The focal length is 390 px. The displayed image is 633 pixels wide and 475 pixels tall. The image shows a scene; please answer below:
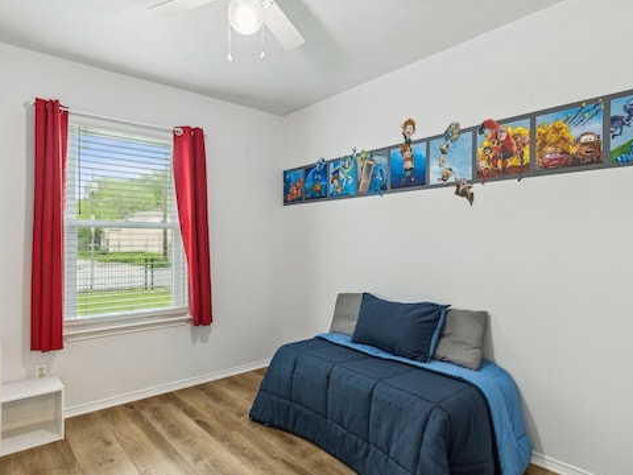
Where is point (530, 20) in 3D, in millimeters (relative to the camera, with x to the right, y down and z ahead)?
(1249, -1265, 2334)

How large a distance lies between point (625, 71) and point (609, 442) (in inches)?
74.4

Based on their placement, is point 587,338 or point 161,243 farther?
point 161,243

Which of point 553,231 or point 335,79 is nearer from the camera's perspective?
point 553,231

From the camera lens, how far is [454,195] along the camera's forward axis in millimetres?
2662

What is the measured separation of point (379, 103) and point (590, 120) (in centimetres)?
149

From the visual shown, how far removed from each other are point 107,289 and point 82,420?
95 cm

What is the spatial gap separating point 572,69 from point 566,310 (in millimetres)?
1322

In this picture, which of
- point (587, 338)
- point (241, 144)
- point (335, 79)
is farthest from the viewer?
point (241, 144)

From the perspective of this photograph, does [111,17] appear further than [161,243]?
No

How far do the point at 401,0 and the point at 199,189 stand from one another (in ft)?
6.80

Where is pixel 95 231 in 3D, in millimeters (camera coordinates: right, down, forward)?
(-1722, -44, 2947)

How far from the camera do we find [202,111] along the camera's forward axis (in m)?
3.50

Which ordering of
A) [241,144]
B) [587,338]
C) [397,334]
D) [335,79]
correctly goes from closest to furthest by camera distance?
[587,338], [397,334], [335,79], [241,144]

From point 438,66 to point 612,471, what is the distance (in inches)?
103

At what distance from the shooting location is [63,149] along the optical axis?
2.69 meters

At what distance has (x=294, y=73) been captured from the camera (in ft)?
9.99

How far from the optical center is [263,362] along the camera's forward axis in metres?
3.90

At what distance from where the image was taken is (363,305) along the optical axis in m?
2.89

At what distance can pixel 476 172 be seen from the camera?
255cm

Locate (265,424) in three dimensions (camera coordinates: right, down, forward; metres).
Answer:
(-0.36, 1.31, 2.65)

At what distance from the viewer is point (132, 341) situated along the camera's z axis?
10.0 ft

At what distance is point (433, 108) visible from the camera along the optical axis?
2797 millimetres
